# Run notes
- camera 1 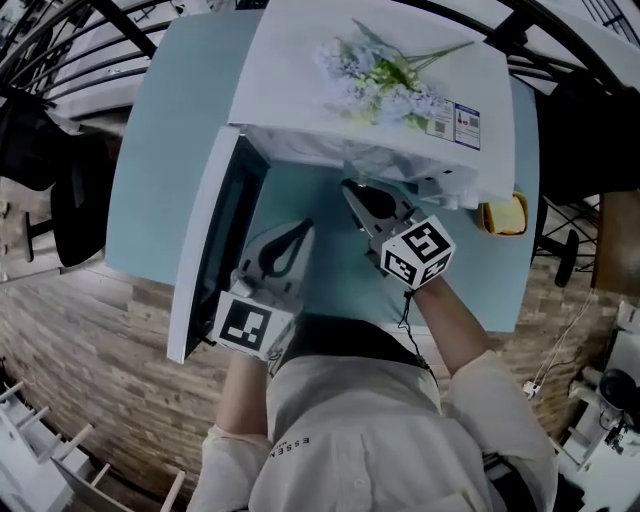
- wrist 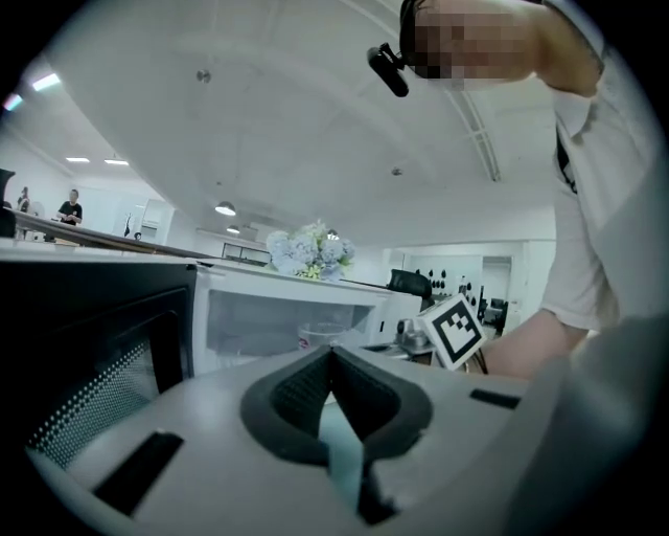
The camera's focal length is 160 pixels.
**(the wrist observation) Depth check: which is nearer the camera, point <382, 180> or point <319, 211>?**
point <382, 180>

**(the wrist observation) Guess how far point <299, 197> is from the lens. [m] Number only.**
4.54

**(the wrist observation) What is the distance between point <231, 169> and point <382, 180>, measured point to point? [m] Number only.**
3.74

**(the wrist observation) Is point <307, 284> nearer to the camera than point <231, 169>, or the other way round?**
point <307, 284>

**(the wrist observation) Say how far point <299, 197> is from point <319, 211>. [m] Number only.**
0.90

